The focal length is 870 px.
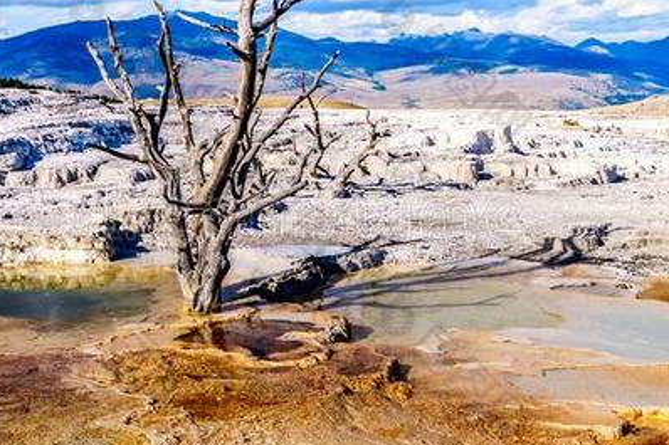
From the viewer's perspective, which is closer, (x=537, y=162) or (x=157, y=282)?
(x=157, y=282)

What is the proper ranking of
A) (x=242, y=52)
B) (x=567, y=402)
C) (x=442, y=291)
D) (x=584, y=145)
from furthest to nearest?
(x=584, y=145), (x=442, y=291), (x=242, y=52), (x=567, y=402)

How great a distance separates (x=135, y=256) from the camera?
14067mm

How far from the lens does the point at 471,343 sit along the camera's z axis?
32.2ft

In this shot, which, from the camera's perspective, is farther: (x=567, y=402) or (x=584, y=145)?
(x=584, y=145)

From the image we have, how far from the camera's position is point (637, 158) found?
81.3 feet

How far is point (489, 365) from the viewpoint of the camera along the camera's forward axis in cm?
905

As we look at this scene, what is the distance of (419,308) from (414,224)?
16.5 feet

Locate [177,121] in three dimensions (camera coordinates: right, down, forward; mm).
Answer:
(-5416, -3476, 29745)

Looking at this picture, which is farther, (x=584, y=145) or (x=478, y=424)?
(x=584, y=145)

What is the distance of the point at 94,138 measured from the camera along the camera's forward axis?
2549cm

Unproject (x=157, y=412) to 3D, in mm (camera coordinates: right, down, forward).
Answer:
(-1492, 1598, 7302)

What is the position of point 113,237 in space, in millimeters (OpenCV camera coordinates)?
(-3656, 251, 14268)

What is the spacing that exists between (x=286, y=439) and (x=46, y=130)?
19.5 metres

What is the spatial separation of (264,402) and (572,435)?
2.59 metres

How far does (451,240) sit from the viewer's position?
585 inches

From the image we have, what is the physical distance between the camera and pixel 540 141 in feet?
93.4

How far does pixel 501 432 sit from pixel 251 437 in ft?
6.93

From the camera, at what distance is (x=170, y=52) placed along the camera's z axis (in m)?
10.6

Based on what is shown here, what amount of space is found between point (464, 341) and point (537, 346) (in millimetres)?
788

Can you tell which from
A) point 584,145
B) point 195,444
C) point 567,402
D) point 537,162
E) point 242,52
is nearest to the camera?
point 195,444

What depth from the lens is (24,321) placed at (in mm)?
10527

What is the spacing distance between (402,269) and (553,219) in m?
4.62
